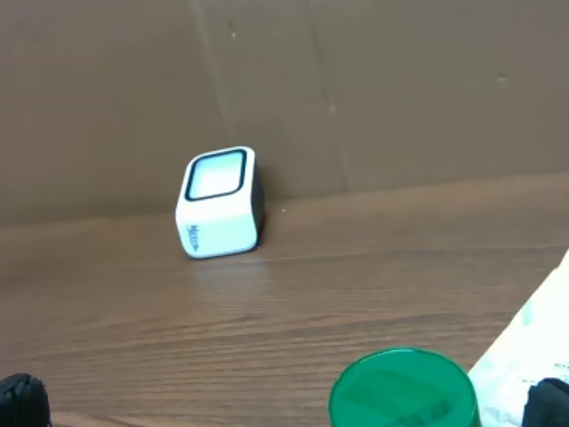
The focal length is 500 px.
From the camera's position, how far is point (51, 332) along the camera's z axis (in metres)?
0.510

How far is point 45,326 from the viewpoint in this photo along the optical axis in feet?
1.729

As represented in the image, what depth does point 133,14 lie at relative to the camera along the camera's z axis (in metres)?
0.642

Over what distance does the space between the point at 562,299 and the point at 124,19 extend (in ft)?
1.946

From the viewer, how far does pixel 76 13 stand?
26.29 inches

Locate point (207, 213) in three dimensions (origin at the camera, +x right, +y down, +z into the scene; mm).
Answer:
(-85, 0, 557)

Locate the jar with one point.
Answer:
(407, 421)

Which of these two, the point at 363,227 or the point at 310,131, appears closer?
the point at 363,227

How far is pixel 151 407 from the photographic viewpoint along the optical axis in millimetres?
374

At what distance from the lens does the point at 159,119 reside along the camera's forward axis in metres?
0.705

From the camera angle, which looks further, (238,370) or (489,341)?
(238,370)

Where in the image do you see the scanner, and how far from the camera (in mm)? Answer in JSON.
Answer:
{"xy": [218, 201], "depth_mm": 559}

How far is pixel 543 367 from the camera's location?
0.944ft

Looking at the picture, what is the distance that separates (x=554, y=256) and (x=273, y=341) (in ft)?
0.814

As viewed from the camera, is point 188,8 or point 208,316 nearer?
point 208,316

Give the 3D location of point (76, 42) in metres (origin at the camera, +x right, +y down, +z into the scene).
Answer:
(-0.286, -0.235, 0.690)

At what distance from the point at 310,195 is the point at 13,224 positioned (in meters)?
0.593

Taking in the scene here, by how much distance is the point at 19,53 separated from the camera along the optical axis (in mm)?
732

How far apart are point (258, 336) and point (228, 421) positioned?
8.8 cm
